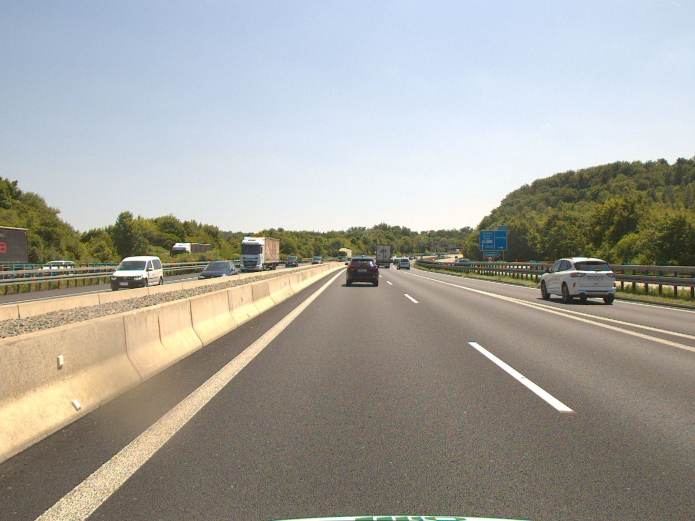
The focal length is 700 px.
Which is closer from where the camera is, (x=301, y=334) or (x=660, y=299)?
(x=301, y=334)

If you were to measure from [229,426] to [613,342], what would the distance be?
9245 mm

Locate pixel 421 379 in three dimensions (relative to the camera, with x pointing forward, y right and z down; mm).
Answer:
(9088, 967, 1472)

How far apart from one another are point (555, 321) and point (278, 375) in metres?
10.5

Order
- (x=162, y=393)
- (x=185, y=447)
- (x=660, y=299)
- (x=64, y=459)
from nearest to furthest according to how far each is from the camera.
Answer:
1. (x=64, y=459)
2. (x=185, y=447)
3. (x=162, y=393)
4. (x=660, y=299)

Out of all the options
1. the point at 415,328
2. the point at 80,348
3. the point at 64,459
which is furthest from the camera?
the point at 415,328

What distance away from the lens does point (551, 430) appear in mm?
6317

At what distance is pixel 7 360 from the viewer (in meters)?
5.73

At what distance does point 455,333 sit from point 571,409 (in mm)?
7489

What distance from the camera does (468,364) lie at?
10529 millimetres

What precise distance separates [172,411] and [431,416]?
2.59m

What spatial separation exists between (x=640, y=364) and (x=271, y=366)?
18.1 ft

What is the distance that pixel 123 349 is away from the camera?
843cm

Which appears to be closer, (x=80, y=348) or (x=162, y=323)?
(x=80, y=348)

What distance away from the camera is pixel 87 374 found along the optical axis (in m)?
7.34

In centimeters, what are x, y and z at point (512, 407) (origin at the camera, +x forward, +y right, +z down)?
(740, 176, 148)

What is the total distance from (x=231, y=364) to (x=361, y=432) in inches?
174

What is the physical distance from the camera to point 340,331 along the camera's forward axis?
49.9 feet

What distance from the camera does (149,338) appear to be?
9.53 m

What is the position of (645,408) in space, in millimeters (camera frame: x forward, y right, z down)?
(7367, 3172, 1507)

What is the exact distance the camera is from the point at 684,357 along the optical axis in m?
11.2

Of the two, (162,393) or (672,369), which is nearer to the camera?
(162,393)

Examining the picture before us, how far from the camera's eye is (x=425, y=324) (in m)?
16.9
